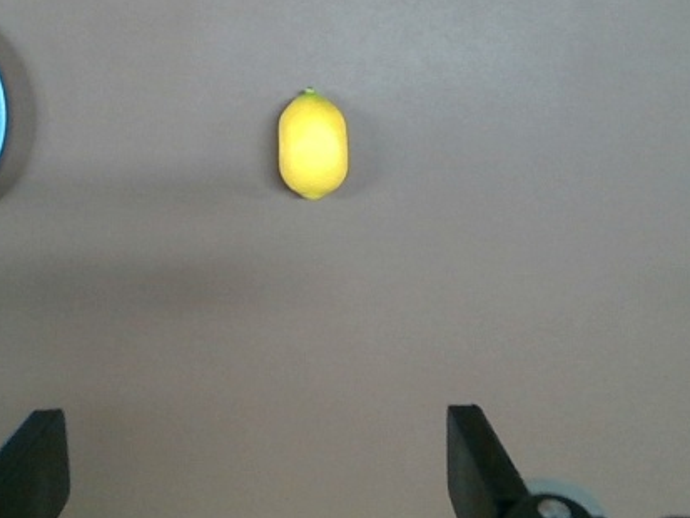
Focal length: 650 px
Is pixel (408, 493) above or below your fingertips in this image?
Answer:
Pixel (408, 493) appears below the fingertips in the image.
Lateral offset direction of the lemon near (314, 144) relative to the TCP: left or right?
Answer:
Right, I think.
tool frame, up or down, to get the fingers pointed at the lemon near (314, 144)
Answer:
Go up.
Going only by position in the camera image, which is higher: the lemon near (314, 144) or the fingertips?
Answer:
The lemon near (314, 144) is higher in the camera image.
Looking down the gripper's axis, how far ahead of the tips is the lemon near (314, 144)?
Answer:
Still 14.2 inches.
